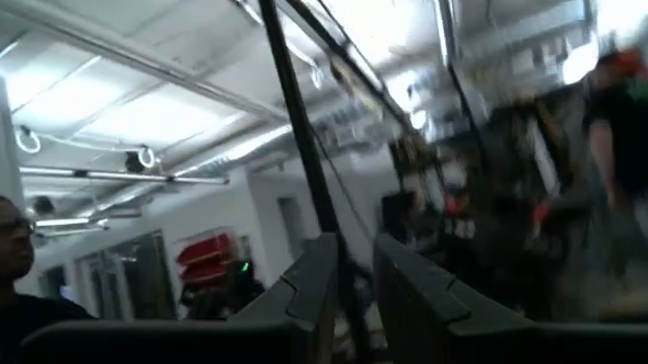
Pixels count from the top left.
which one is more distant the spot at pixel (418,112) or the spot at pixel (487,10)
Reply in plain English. For the spot at pixel (418,112) versus the spot at pixel (487,10), the deeper object is the spot at pixel (418,112).
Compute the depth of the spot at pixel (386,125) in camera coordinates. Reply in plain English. The distance between the lens and the spot at pixel (386,125) is 4.18 m.
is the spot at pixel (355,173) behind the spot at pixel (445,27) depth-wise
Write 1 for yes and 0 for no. 1
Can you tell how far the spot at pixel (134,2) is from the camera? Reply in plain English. The distance between the lens and the spot at pixel (134,2) is 2.20 m.
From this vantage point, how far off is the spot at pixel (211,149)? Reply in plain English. Relative to the camera, the spot at pixel (211,149) sits at a depth of 4.02 m.
